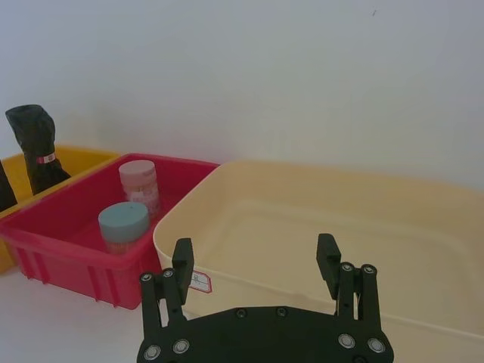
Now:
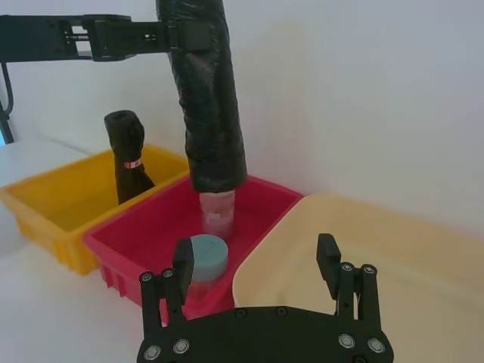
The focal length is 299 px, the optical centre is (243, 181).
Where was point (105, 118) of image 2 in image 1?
[6, 112]
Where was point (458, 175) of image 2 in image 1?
[339, 122]
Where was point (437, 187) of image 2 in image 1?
[326, 136]
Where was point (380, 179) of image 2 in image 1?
[282, 138]
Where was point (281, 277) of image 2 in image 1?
[208, 238]
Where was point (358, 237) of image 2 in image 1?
[274, 195]
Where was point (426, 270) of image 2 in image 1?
[333, 211]
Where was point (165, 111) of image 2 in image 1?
[77, 107]
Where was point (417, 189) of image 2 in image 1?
[312, 141]
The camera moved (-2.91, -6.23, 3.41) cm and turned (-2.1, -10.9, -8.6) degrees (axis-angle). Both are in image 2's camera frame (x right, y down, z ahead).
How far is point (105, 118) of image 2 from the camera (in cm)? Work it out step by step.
In image 1: (6, 112)
Lens distortion: small
Corrected for the turn = (6, 112) rotated by (2.1, 10.9, 8.6) degrees = (97, 82)
Shift in y = 82 − 118 = -36 px
Pixels from centre = 82 − 181 = -99 px
Depth = (focal length × move down − pixels from centre × move ahead) ÷ shift = (299 × (-6.23) − (-99) × 3.41) ÷ (-36) = (-1862.77 − (-337.59)) ÷ (-36) = -1525.18 ÷ (-36) = 42.4 cm
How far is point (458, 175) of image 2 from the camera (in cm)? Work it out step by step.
In image 1: (339, 122)
Lens distortion: small
Corrected for the turn = (339, 122) rotated by (2.1, 10.9, 8.6) degrees = (417, 126)
Shift in y = 126 − 175 = -49 px
Pixels from centre = 126 − 181 = -55 px
Depth = (focal length × move down − pixels from centre × move ahead) ÷ shift = (299 × (-6.23) − (-55) × 3.41) ÷ (-49) = (-1862.77 − (-187.55)) ÷ (-49) = -1675.22 ÷ (-49) = 34.2 cm
